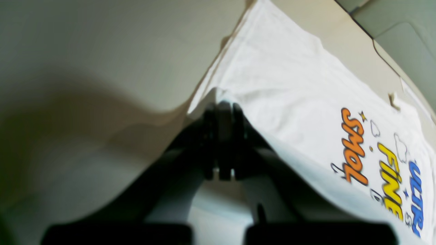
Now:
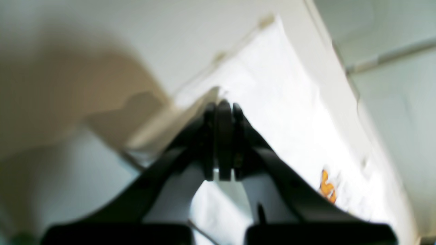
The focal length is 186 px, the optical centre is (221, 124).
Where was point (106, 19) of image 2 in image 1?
[171, 17]
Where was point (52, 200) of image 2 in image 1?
[172, 103]
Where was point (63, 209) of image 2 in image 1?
[177, 107]
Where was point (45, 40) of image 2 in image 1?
[149, 32]
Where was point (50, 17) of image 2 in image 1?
[148, 20]
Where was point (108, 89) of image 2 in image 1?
[181, 51]
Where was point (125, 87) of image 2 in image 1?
[189, 49]
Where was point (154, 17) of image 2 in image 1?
[194, 10]
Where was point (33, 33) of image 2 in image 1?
[143, 29]
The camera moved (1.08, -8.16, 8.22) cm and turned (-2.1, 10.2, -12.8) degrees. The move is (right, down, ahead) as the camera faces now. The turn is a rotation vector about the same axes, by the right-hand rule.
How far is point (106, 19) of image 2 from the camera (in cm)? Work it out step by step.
In image 1: (171, 17)
Lens distortion: small
Without the rotation = (171, 17) rotated by (2.1, -10.2, 12.8) degrees = (161, -12)
Shift in x = 161 − 106 = 55 px
Pixels from centre = 161 − 221 = -60 px
Depth = (focal length × move right − pixels from centre × move ahead) ÷ shift = (186 × 1.08 − (-60) × 8.22) ÷ 55 = (200.88 − (-493.2)) ÷ 55 = 694.08 ÷ 55 = 12.6 cm
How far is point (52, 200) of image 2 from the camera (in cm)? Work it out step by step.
In image 1: (172, 103)
Lens distortion: small
Without the rotation = (172, 103) rotated by (2.1, -10.2, 12.8) degrees = (142, 80)
Shift in y = 80 − 200 = -120 px
Pixels from centre = 80 − 124 = -44 px
Depth = (focal length × move down − pixels from centre × move ahead) ÷ shift = (186 × (-8.16) − (-44) × 8.22) ÷ (-120) = (-1517.76 − (-361.68)) ÷ (-120) = -1156.08 ÷ (-120) = 9.6 cm
